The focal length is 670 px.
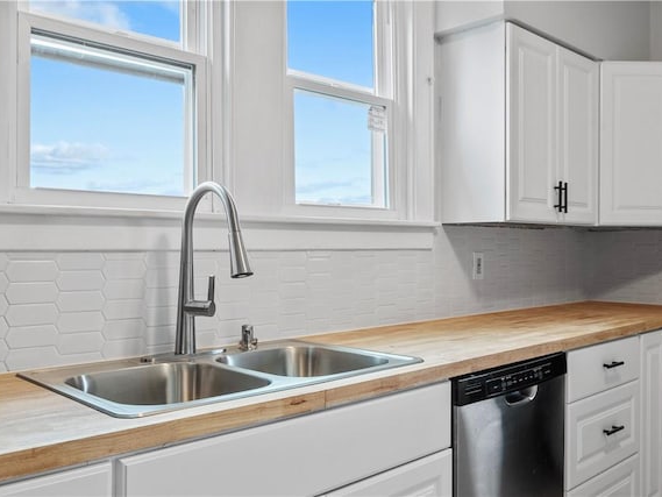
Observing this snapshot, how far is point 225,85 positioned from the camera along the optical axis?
2064mm

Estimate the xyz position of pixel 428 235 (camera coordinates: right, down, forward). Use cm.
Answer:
(39, -5, 270)

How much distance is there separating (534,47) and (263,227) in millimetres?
1397

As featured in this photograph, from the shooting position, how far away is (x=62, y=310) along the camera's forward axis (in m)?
1.70

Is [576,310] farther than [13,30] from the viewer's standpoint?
Yes

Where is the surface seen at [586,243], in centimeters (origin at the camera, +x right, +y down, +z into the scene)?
(141, -3, 367)

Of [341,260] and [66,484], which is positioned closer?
[66,484]

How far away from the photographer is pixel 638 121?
3071 mm

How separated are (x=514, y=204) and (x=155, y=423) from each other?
1845 millimetres

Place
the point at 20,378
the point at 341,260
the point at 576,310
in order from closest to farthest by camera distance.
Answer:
the point at 20,378 → the point at 341,260 → the point at 576,310

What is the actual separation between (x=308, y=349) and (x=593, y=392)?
103cm

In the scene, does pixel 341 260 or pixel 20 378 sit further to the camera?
pixel 341 260

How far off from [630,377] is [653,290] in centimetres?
117

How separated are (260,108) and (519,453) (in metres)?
1.31

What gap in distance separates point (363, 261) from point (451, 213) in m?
0.52

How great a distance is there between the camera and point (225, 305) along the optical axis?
6.68ft

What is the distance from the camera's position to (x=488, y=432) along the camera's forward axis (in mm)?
1823

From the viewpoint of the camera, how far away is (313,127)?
2.39m

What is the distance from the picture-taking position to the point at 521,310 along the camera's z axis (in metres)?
3.14

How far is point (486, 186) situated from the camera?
2648 millimetres

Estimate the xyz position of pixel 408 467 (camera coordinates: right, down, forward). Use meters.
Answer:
(0.19, 0.52, 1.60)

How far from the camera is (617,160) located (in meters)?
3.07

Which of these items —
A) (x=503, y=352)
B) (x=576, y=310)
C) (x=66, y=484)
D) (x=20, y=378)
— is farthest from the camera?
(x=576, y=310)
